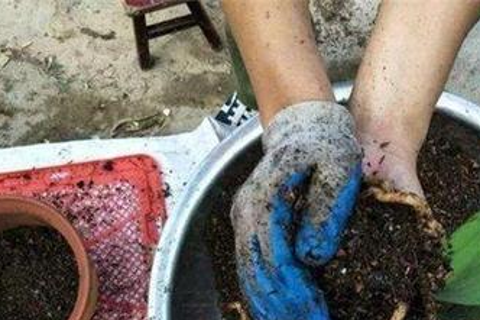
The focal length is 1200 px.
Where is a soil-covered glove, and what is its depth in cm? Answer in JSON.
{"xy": [289, 238], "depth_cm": 94.3}
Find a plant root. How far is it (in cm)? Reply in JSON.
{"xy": [411, 203], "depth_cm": 95.0}
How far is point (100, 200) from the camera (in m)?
1.337
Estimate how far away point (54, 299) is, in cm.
125.4
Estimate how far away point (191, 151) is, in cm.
136.4
